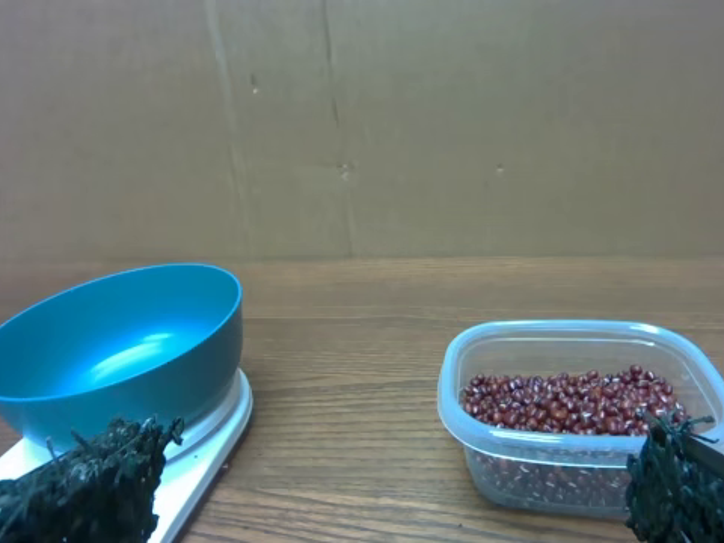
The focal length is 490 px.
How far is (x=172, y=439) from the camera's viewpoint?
31.1cm

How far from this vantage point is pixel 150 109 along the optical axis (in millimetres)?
648

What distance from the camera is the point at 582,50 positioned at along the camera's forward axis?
0.500 metres

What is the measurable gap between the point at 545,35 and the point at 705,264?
31.7 centimetres

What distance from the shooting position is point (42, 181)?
73.2 centimetres

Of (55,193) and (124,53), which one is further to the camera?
(55,193)

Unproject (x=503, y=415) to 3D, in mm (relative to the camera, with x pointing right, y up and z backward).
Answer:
(89, -90, -301)

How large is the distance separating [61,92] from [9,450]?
0.474 m

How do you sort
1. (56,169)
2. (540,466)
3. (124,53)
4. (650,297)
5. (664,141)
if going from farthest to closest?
1. (56,169)
2. (124,53)
3. (664,141)
4. (650,297)
5. (540,466)

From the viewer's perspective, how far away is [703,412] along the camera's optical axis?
10.13 inches

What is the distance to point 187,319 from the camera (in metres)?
0.423

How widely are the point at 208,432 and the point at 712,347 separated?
411 mm

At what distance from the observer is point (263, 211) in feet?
2.201

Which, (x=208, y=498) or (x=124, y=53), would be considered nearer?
(x=208, y=498)

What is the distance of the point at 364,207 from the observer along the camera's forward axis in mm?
634

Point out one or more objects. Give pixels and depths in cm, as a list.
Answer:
- beans [575, 400]: 29.9 cm

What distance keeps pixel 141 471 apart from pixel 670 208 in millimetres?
614

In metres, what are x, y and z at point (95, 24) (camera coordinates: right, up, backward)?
(-0.322, 0.300, -0.619)
